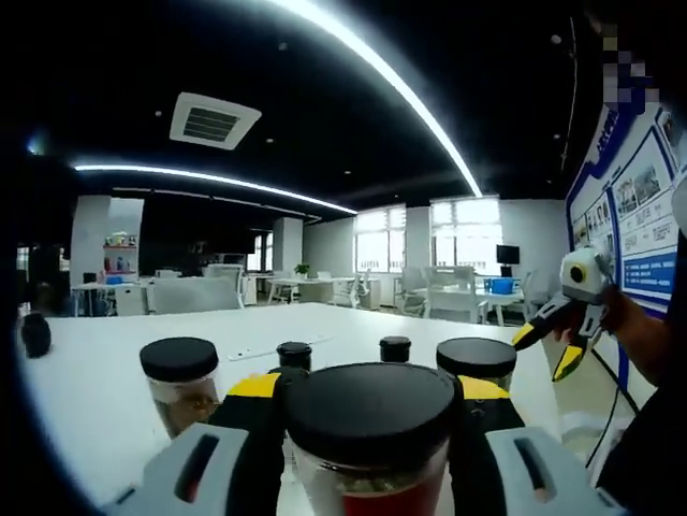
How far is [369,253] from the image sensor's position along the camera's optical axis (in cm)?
572.5

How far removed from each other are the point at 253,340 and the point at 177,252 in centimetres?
505.9

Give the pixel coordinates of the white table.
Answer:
(97,355)

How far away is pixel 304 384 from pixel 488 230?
15.654 ft

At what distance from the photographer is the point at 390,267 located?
5.383 meters

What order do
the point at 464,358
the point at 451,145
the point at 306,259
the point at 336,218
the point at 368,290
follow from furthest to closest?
the point at 306,259 → the point at 336,218 → the point at 368,290 → the point at 451,145 → the point at 464,358

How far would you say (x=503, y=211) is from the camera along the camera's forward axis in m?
3.774

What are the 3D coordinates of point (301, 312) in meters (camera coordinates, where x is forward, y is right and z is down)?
(0.983, -0.264, 0.169)

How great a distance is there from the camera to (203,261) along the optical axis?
439.2 cm

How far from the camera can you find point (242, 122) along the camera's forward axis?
1.704 meters

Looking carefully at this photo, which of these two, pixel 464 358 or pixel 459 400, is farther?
pixel 464 358

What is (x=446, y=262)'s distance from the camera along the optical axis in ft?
14.771

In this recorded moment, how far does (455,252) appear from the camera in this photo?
4.385 m

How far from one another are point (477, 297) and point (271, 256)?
587.7cm

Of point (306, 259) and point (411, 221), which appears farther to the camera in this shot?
point (306, 259)

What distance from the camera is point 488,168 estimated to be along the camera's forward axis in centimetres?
303.1

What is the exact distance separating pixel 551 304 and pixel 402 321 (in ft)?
2.027

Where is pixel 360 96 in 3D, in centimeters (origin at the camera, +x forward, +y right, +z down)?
(171.6, -0.1, -173.8)

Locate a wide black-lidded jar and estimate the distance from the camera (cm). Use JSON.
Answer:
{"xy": [476, 360], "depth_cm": 16.2}
